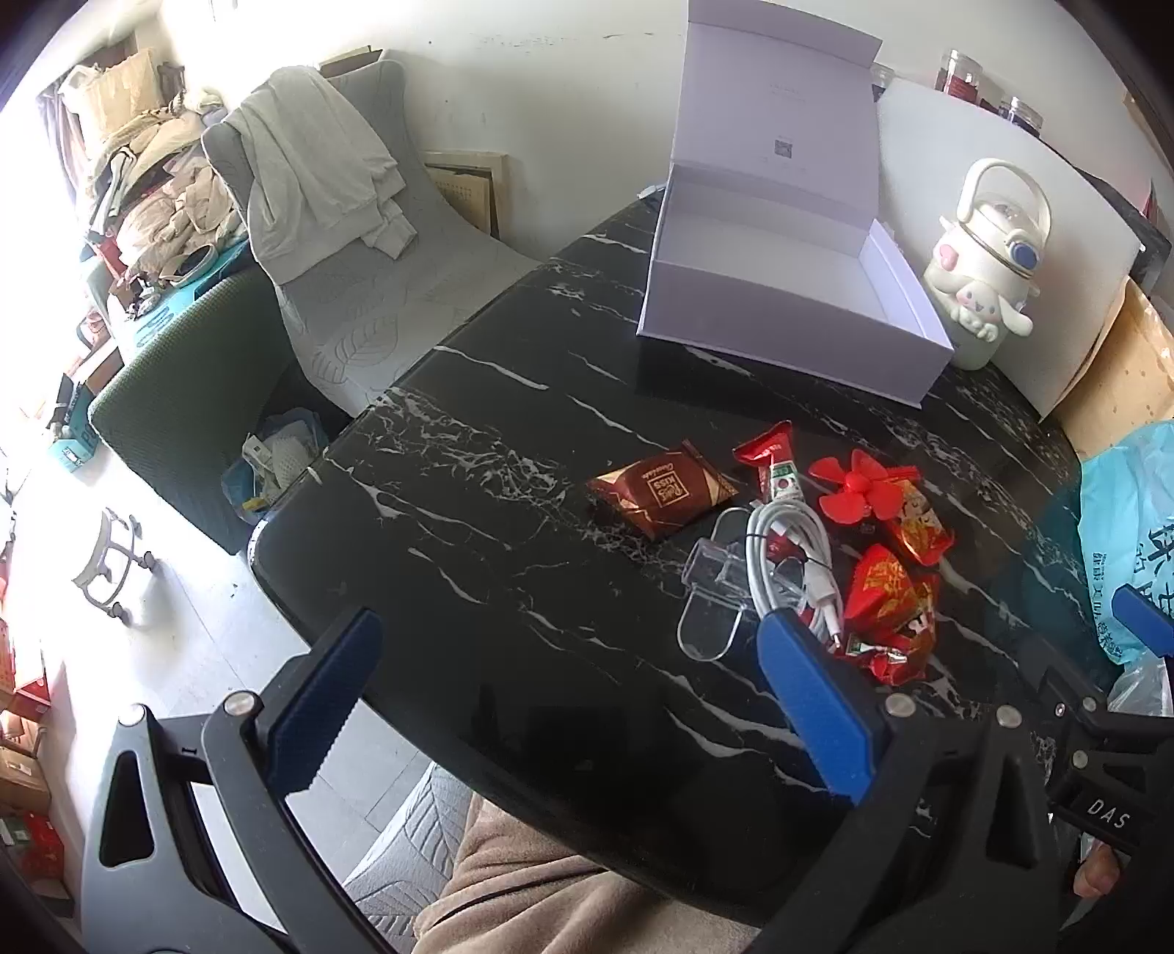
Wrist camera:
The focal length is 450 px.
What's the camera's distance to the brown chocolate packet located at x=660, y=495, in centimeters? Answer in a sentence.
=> I'd say 21.4 centimetres.
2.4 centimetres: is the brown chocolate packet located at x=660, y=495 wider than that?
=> yes
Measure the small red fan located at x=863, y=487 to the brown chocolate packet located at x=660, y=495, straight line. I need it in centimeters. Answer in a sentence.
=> It's about 10.6 centimetres.
